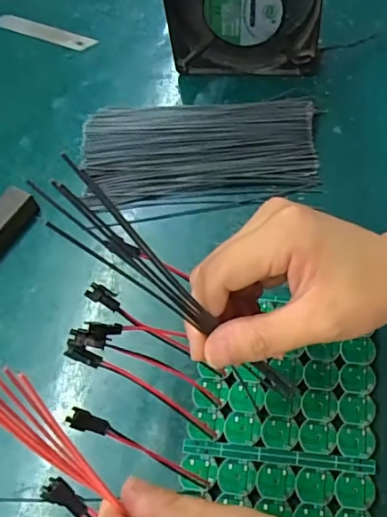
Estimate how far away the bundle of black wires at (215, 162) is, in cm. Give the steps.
Endpoints: (81, 163), (317, 151)
Physical span ≈ 18.2 cm
Span in pixels = sqrt((317 - 81)^2 + (163 - 151)^2) = 236 px
Focal length ≈ 510 px
Depth = focal length * physical span / span in pixels = 510 * 18.2 / 236 = 39.3 cm
